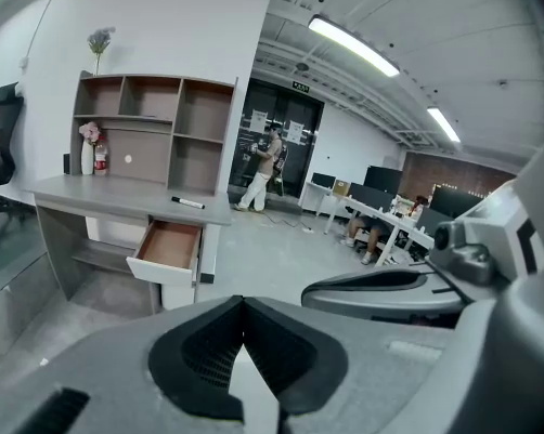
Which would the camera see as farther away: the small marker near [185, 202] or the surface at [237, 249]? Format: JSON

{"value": "surface at [237, 249]"}

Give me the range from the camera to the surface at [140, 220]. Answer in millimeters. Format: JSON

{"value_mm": 466}

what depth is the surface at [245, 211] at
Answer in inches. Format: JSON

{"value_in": 114.4}

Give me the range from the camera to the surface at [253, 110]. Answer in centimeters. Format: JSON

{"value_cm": 321.1}

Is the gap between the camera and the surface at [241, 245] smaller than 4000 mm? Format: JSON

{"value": true}

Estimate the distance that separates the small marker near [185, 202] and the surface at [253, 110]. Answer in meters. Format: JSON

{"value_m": 3.483}

